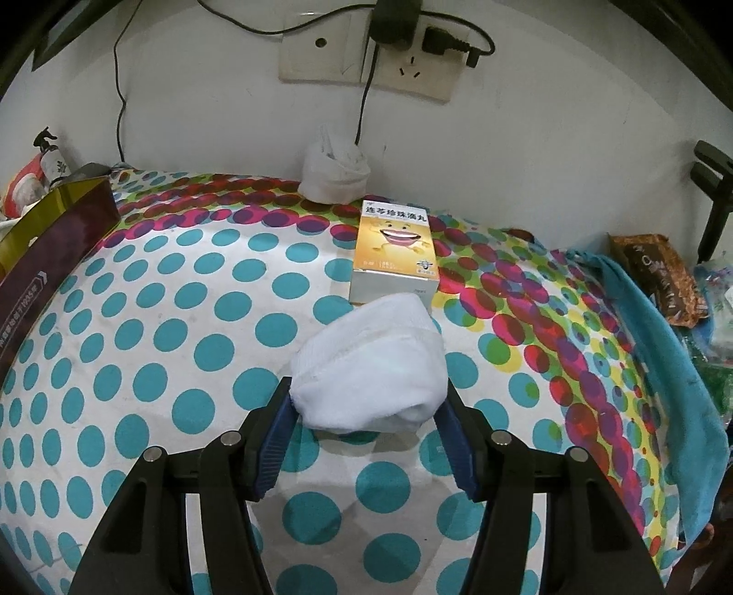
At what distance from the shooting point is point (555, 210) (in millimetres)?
250

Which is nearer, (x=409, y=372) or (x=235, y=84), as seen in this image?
(x=409, y=372)

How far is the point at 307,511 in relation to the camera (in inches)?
3.73

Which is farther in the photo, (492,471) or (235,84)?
(235,84)

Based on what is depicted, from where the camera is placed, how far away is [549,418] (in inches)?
5.36

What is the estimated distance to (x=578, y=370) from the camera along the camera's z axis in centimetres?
16.3

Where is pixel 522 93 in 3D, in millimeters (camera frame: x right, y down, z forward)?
(145, -202, 173)

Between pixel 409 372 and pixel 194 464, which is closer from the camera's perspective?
pixel 194 464

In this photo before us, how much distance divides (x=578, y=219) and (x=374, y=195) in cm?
24.2

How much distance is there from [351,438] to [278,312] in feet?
0.28

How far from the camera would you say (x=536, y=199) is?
9.76 inches

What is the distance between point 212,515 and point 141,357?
12.8 cm

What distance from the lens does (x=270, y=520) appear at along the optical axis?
3.50 inches

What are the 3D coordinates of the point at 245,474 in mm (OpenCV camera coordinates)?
(-33, 45, 62)

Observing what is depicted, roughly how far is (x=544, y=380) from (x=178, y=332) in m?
0.23

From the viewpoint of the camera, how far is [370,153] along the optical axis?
0.837 ft

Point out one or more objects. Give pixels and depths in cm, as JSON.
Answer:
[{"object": "rolled sock", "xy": [374, 371], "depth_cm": 9.1}, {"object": "spotted tablecloth", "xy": [138, 321], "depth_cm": 14.0}]

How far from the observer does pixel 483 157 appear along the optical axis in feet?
0.76
